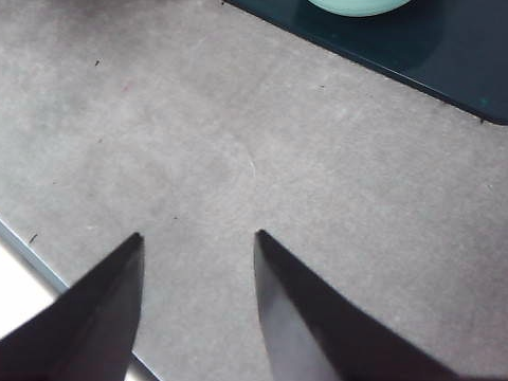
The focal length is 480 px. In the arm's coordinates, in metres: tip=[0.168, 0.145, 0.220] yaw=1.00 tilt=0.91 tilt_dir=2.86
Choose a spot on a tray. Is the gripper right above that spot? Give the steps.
Tray: at (442, 39)
Going straight down, the gripper lands at: (309, 328)
Error right in the picture ≈ 0.110 m
Error up in the picture ≈ 0.181 m
Picture right, in the arm's axes = (cos(yaw), sin(yaw)) = (cos(1.00), sin(1.00)) = (0.540, 0.841)
Picture up, in the arm's axes = (-sin(yaw), cos(yaw)) = (-0.841, 0.540)
Move = error right × picture right + error up × picture up = 0.110 × (0.540, 0.841) + 0.181 × (-0.841, 0.540) = (-0.093, 0.190) m
New position = tip + move = (0.168, 0.145) + (-0.093, 0.190) = (0.075, 0.335) m
Distance to move = √((-0.093)² + 0.190²) = 0.212 m
Lined up (within 0.02 m)? 0.212 ≥ 0.02, so no
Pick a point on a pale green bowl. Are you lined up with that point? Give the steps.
Pale green bowl: at (365, 3)
Going straight down, the gripper lands at: (309, 328)
Error right in the picture ≈ 0.062 m
Error up in the picture ≈ 0.186 m
Picture right, in the arm's axes = (cos(yaw), sin(yaw)) = (cos(1.00), sin(1.00)) = (0.540, 0.841)
Picture up, in the arm's axes = (-sin(yaw), cos(yaw)) = (-0.841, 0.540)
Move = error right × picture right + error up × picture up = 0.062 × (0.540, 0.841) + 0.186 × (-0.841, 0.540) = (-0.123, 0.153) m
New position = tip + move = (0.168, 0.145) + (-0.123, 0.153) = (0.045, 0.298) m
Distance to move = √((-0.123)² + 0.153²) = 0.196 m
Lined up (within 0.02 m)? 0.196 ≥ 0.02, so no
